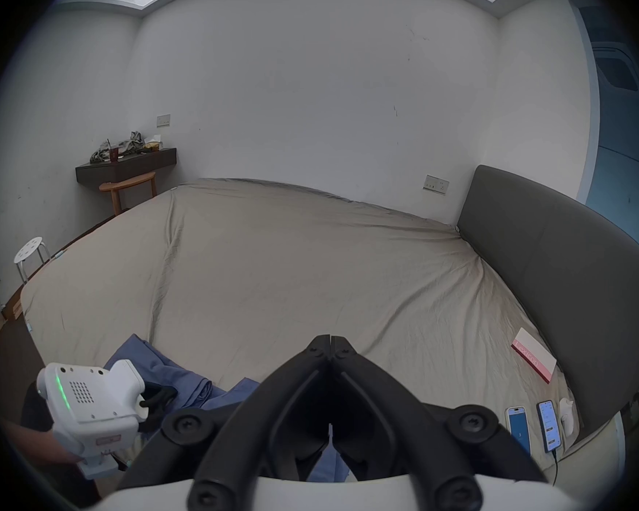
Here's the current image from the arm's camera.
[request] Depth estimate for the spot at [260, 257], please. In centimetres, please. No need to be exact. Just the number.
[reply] 65
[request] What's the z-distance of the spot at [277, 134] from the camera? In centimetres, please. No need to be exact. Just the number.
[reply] 121
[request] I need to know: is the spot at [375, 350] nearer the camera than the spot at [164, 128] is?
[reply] Yes.
